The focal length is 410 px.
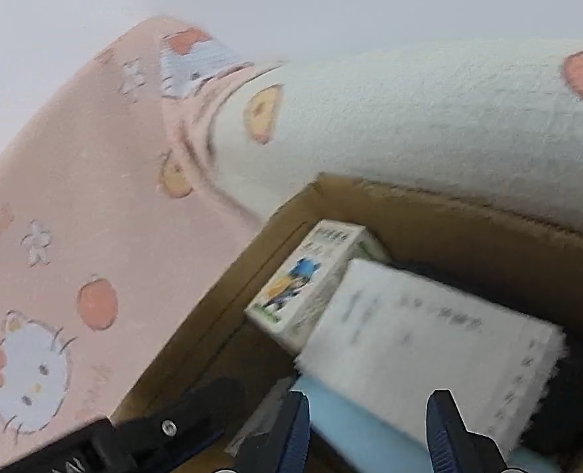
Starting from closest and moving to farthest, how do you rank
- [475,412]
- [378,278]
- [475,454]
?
[475,454] → [475,412] → [378,278]

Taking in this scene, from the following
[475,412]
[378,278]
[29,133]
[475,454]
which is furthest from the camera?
[29,133]

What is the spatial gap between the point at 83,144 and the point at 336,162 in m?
0.415

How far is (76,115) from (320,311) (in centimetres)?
47.6

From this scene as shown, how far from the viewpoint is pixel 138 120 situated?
20.87 inches

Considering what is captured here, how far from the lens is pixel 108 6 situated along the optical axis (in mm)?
510

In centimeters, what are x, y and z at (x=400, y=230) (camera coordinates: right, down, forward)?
(6.3, -0.4, 23.2)

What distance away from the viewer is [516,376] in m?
0.145

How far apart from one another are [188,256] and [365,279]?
417mm

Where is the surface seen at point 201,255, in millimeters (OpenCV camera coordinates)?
(-136, 26, 604)

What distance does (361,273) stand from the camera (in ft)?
0.760

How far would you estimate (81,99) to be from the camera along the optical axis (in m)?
0.504

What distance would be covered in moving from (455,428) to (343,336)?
13.5cm

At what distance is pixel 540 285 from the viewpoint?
165 mm

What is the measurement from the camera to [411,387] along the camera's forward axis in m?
0.177

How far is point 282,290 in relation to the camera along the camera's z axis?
0.838ft

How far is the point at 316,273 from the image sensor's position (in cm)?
24.4

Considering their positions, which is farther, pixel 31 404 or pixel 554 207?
pixel 31 404

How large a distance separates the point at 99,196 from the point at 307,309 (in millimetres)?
425

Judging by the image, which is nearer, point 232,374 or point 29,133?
point 232,374

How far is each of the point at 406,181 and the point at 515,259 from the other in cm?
7.9

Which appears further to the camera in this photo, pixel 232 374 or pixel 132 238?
pixel 132 238

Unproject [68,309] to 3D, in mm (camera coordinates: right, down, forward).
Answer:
(-329, 92, 525)
